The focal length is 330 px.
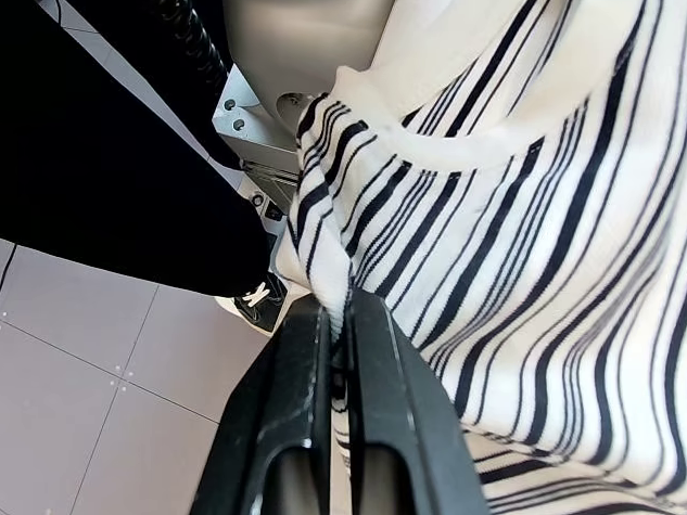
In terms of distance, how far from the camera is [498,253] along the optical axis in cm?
10.0

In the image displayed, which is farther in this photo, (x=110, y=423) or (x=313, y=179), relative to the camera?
(x=110, y=423)

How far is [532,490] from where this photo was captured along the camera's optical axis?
3.43 inches

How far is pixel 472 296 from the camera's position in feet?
0.330

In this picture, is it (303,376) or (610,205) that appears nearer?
(303,376)

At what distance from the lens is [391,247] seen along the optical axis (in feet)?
0.351

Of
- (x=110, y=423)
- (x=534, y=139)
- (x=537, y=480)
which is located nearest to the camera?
(x=537, y=480)

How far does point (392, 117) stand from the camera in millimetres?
124

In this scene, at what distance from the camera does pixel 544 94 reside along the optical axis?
0.116m

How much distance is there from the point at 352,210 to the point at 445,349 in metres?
0.055

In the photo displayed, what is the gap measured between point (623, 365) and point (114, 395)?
97.2cm

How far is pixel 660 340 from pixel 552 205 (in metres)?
0.045

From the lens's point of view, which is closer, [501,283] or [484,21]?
[501,283]

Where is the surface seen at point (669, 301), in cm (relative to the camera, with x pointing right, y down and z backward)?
(8.8, 1.2, -8.8)

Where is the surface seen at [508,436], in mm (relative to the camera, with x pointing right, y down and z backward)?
(45, 49, -88)

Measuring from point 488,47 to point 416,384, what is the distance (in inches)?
4.94

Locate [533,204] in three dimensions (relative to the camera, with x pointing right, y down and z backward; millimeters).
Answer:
(57, -16, -101)

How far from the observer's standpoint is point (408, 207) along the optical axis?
0.363ft

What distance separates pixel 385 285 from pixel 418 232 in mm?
20

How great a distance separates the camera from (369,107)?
0.124 m

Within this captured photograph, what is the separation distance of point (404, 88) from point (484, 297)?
8.2 cm

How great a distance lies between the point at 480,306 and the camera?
100 mm

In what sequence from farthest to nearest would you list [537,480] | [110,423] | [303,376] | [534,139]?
[110,423]
[534,139]
[537,480]
[303,376]
